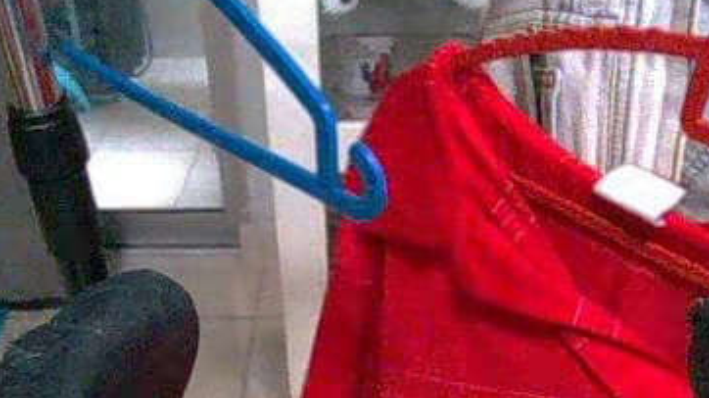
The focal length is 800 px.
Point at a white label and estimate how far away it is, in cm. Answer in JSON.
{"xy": [645, 195], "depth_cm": 28.8}
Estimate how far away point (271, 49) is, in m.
0.24
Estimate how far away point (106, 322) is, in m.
0.08
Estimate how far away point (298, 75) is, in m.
0.25
